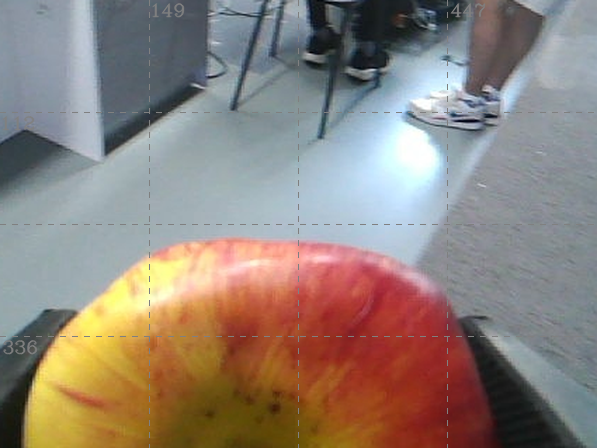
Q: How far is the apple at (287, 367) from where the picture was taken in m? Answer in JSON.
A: {"result_m": 0.089}
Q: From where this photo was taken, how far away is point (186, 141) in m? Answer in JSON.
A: {"result_m": 2.370}
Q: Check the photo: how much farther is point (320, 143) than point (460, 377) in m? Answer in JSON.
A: {"result_m": 2.361}
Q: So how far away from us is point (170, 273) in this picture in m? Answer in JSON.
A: {"result_m": 0.093}
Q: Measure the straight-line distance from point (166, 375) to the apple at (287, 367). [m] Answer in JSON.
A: {"result_m": 0.015}
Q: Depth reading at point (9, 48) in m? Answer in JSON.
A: {"result_m": 2.113}
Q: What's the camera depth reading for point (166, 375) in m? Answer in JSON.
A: {"result_m": 0.087}
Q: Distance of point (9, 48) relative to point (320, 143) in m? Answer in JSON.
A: {"result_m": 1.071}
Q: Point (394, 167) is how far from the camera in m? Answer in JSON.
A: {"result_m": 2.392}
